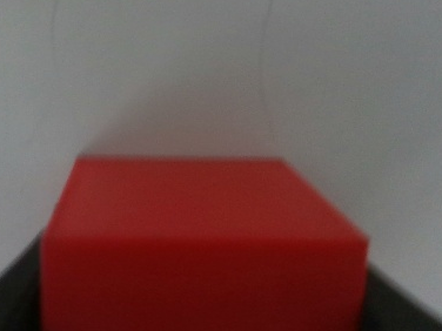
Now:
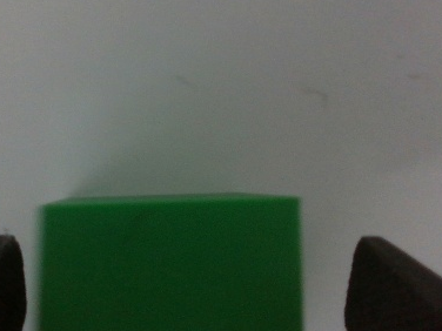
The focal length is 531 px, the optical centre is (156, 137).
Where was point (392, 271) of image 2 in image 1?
on the gripper
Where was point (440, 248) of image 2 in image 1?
out of view
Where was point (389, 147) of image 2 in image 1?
out of view
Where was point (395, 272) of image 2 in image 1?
on the gripper
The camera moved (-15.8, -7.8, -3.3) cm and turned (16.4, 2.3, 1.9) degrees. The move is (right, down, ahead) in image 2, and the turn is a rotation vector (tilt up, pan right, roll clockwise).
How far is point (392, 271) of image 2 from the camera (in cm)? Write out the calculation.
Match in image 1: it moves with the camera, so can't triangulate
Depth by eye ≈ 9.9 cm
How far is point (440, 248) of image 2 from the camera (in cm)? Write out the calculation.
Match in image 1: out of view, so can't triangulate
Depth by eye ≈ 15.8 cm
